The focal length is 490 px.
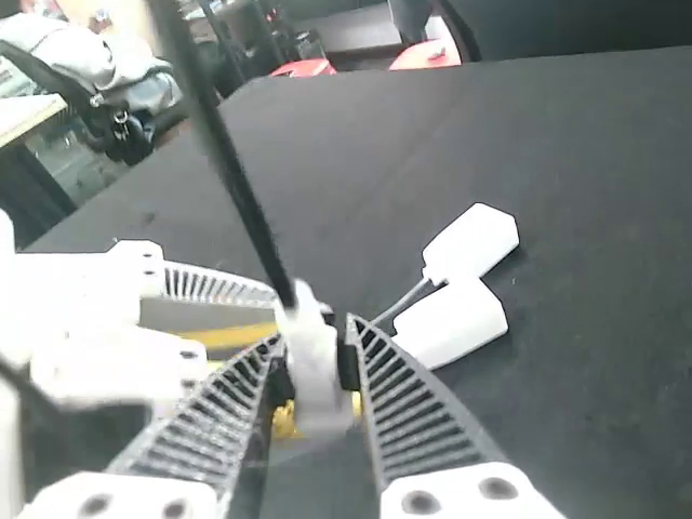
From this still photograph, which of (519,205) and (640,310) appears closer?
(640,310)

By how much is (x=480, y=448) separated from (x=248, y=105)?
551 millimetres

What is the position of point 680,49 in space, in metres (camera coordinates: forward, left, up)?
(0.331, -0.231, 0.138)

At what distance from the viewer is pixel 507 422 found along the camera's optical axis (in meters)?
0.201

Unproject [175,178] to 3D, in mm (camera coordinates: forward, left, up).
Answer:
(506, 169, 76)

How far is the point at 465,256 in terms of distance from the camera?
0.860 feet

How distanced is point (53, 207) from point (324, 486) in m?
1.535

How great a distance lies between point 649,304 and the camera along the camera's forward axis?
212mm

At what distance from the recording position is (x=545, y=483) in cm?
18.1

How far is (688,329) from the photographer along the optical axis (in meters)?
0.198

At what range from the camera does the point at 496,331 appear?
0.231 m

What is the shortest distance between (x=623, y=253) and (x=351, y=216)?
0.548 feet

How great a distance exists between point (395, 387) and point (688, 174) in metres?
0.237

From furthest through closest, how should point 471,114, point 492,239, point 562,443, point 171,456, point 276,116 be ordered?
point 276,116
point 471,114
point 492,239
point 562,443
point 171,456

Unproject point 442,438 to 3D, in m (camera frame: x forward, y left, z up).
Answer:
(0.086, -0.018, -0.033)

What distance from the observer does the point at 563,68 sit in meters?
0.369

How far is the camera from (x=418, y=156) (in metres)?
0.360

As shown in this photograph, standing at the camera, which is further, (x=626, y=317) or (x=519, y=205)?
(x=519, y=205)

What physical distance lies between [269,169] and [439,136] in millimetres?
156

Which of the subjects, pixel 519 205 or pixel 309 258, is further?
pixel 309 258

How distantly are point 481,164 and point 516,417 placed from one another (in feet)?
0.582

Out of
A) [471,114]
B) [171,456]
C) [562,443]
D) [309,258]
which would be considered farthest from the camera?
[471,114]

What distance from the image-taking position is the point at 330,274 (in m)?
0.307
